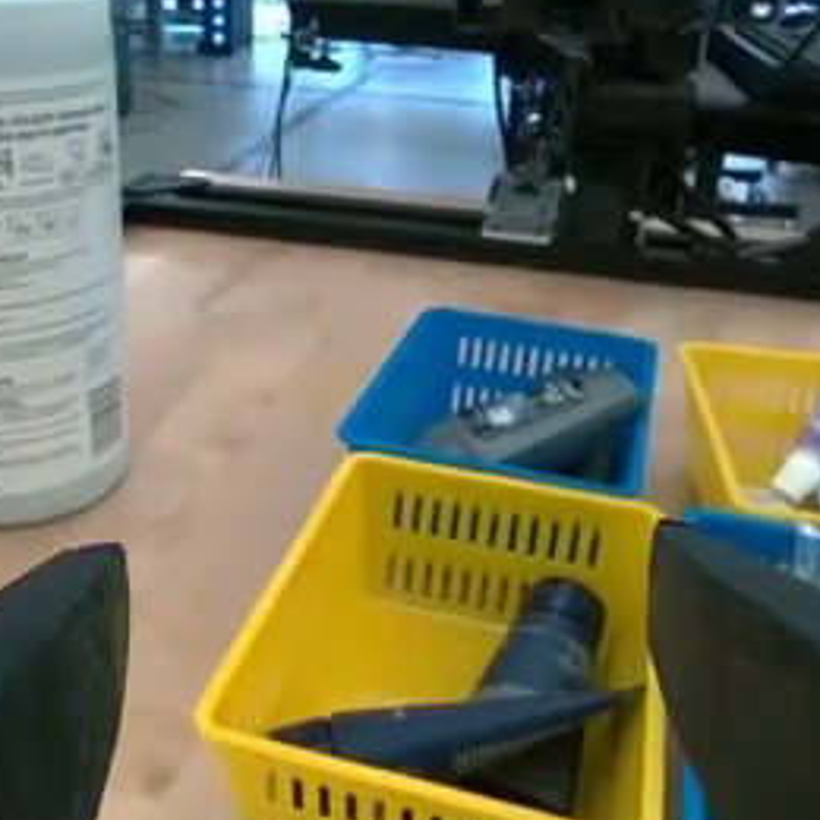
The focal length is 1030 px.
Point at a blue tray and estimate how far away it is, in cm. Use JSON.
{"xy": [474, 357], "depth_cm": 50.8}
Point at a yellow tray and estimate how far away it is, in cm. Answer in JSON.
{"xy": [430, 537], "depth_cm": 37.3}
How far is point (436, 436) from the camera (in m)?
0.430
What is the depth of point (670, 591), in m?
0.100
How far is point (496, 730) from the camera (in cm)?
27.3
